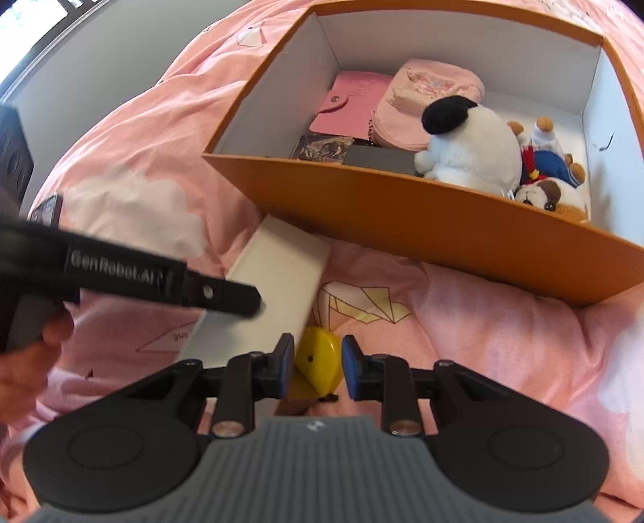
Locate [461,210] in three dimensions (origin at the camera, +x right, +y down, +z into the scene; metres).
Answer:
(0.070, -0.029, 0.132)

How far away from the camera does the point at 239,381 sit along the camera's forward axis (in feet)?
0.266

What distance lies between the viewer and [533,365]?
0.149 meters

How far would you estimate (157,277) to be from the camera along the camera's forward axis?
0.103 m

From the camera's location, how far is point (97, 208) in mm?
215

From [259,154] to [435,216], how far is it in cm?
16.4

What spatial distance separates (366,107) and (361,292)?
18.8 centimetres

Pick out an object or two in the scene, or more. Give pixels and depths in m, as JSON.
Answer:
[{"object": "yellow toy", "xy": [318, 354], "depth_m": 0.225}]

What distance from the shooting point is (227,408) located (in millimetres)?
65

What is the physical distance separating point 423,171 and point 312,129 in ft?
0.454

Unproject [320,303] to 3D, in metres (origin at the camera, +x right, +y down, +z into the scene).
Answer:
(0.003, 0.027, 0.244)

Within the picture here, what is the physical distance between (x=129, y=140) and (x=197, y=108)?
3.08 inches

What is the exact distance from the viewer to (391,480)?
0.130ft

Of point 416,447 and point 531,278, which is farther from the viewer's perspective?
point 531,278

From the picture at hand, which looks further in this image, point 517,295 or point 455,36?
point 455,36

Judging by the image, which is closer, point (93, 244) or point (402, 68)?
point (93, 244)

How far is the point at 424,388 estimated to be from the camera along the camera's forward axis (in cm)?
8.8

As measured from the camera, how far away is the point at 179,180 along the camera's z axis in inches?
9.44
